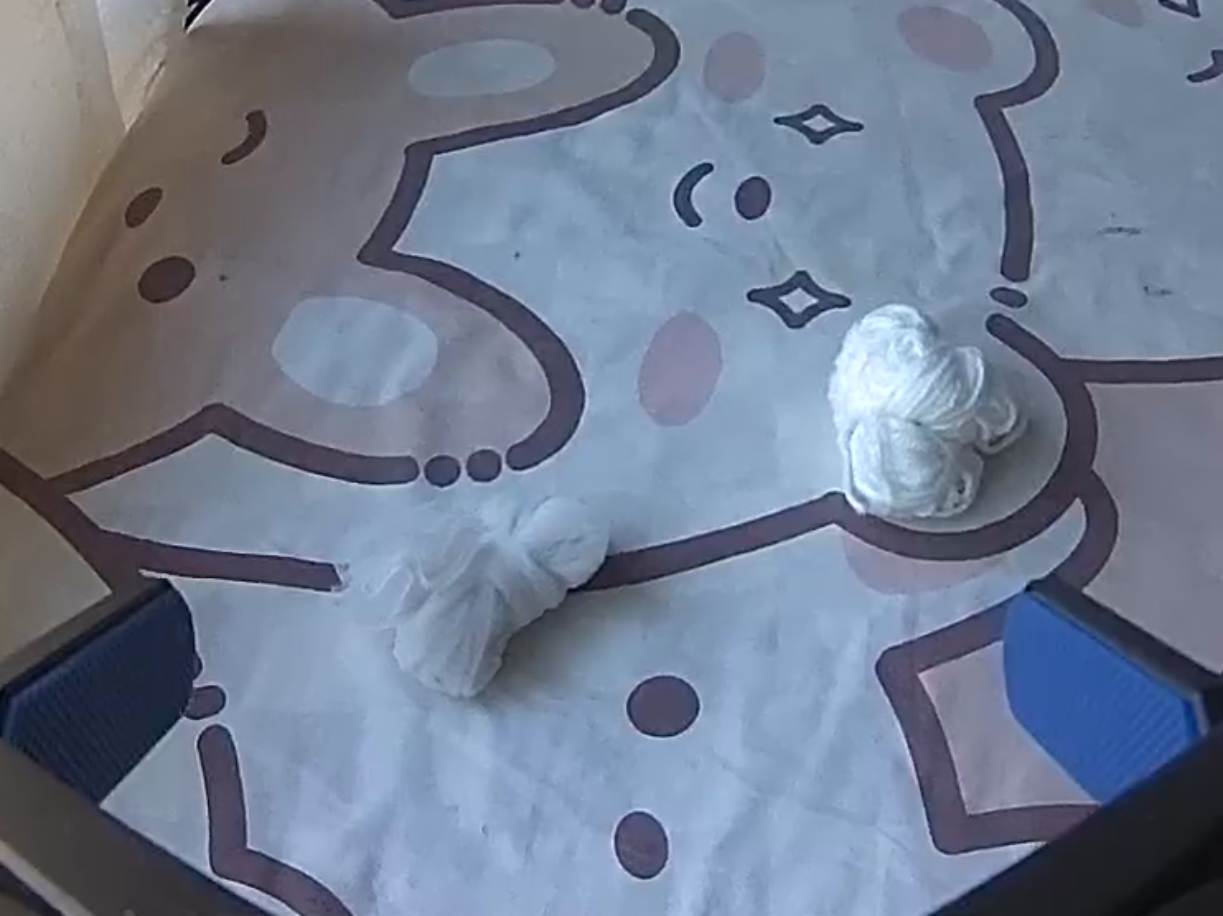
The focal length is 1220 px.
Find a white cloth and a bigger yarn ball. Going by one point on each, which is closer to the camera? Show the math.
White cloth: at (1180, 158), depth ≈ 49.8 cm
Bigger yarn ball: at (920, 409), depth ≈ 36.1 cm
Comparison: 36.1 < 49.8
Closer to the camera: bigger yarn ball
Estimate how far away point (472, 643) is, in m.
0.334
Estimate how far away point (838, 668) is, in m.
0.348
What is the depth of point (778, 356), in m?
0.430
